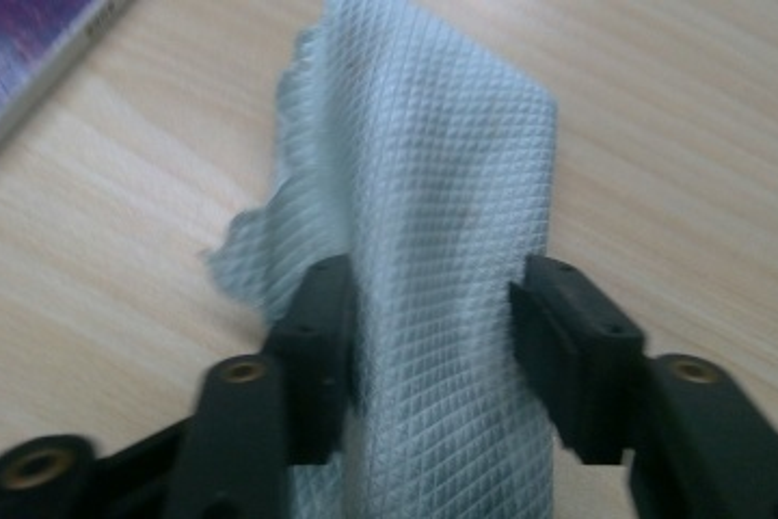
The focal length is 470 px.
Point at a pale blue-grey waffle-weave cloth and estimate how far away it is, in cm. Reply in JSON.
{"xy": [424, 171], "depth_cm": 9.4}
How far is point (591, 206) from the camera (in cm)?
14.1
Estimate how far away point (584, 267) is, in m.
0.135
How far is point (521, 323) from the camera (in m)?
0.090
